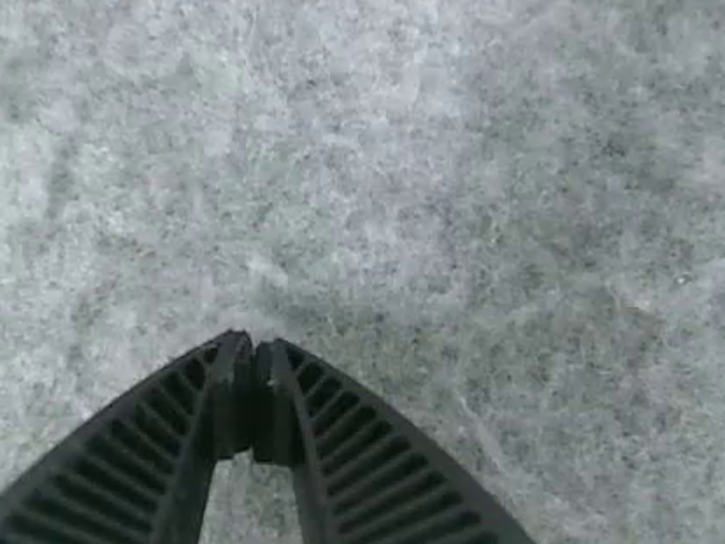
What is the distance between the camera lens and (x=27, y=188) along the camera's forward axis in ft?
0.488

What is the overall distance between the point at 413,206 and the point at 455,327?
2.5 cm

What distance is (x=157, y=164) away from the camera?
15.2 centimetres

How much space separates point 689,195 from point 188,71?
105 mm

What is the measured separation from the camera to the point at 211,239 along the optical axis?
6.01 inches

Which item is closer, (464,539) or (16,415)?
(464,539)

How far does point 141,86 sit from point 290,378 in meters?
0.070

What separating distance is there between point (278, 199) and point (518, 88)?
55 mm

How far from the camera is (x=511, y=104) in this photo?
0.163m

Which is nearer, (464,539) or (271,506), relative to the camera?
(464,539)

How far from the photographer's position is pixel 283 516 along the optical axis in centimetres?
15.2

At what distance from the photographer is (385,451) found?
4.24 inches

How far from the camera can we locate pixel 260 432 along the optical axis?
126 mm

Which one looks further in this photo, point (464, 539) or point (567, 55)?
point (567, 55)

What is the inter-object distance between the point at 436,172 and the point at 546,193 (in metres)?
0.023

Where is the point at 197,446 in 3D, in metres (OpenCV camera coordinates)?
(-0.023, 0.024, 0.111)

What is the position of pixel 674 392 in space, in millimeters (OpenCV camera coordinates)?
(62, 24, 163)

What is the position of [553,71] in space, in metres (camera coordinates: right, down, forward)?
(0.040, -0.042, 0.165)

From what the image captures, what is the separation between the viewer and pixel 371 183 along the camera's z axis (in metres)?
0.158

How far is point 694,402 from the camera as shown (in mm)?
163

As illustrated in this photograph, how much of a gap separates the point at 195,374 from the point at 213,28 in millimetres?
73
